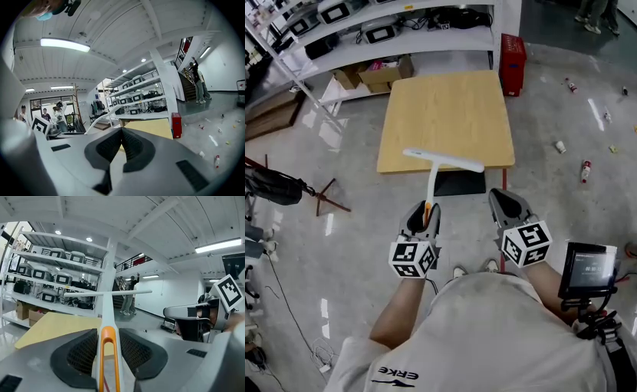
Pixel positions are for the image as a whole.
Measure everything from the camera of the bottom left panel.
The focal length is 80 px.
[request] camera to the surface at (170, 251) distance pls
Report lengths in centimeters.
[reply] 247.8
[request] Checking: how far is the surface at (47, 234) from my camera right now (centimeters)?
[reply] 77.7
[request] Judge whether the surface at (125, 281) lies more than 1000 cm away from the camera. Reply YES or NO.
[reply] NO
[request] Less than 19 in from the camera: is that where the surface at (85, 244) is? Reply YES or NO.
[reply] NO
